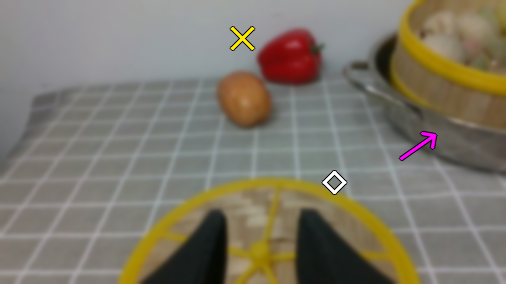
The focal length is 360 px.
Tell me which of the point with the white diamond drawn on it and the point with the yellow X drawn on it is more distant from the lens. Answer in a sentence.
When the point with the white diamond drawn on it and the point with the yellow X drawn on it are compared by camera distance, the farther is the point with the yellow X drawn on it.
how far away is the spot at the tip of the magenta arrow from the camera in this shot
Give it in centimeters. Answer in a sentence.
The range from the camera to the spot at the tip of the magenta arrow is 31.8 cm.
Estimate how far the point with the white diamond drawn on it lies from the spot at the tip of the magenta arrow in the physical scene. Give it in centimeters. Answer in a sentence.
The distance separating the spot at the tip of the magenta arrow and the point with the white diamond drawn on it is roughly 9.8 cm.
